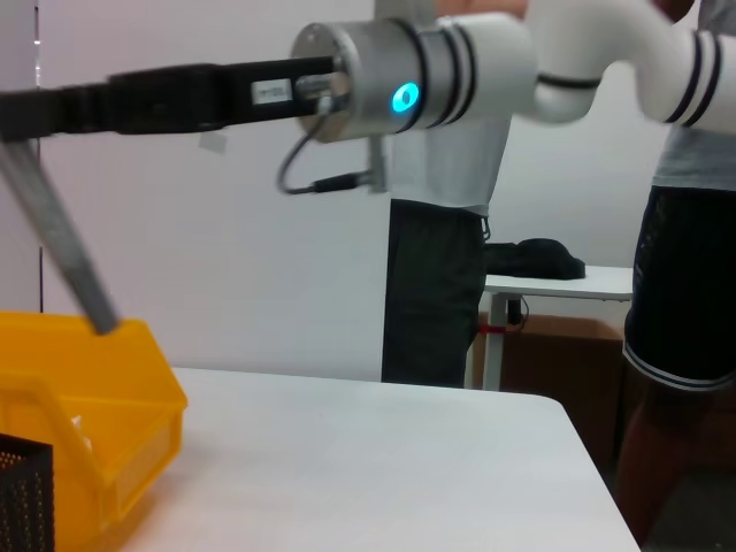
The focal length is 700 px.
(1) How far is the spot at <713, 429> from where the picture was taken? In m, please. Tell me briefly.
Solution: The camera depth at the spot at <713, 429> is 2.41 metres.
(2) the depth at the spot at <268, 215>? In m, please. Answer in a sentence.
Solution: From the viewpoint of this photo, the spot at <268, 215> is 0.80 metres away.
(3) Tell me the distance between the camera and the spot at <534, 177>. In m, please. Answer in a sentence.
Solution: Relative to the camera, the spot at <534, 177> sits at a depth of 2.66 metres.
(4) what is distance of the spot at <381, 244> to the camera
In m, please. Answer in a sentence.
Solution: Along the camera's viewing axis, the spot at <381, 244> is 0.80 metres out.
